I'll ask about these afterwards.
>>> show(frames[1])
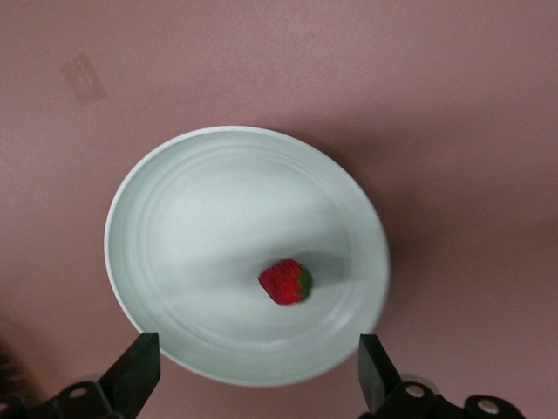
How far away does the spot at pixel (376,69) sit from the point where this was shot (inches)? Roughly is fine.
8 inches.
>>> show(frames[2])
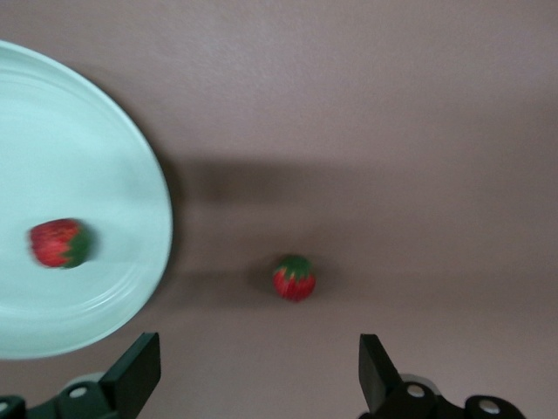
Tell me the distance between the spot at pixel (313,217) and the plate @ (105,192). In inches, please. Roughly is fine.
6 inches.
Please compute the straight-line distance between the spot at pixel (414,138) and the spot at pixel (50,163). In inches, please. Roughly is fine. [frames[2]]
10 inches.
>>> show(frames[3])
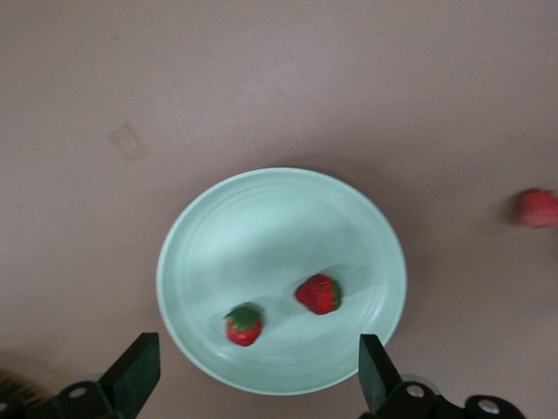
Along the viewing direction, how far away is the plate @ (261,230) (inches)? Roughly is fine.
11 inches.
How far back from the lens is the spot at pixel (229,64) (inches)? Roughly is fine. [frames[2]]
9 inches.
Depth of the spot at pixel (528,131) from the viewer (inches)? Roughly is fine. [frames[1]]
8 inches.
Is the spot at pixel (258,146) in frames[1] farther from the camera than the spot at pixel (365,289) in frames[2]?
No.
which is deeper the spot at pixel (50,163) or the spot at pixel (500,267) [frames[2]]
The spot at pixel (500,267).
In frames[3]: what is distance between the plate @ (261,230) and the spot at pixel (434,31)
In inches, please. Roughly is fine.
8 inches.
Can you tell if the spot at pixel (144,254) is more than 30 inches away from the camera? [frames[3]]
No.
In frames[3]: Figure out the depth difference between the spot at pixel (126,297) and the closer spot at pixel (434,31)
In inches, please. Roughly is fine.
2 inches.
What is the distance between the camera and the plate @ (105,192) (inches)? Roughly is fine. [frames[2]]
9 inches.
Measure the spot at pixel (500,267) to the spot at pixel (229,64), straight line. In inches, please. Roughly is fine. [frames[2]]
11 inches.
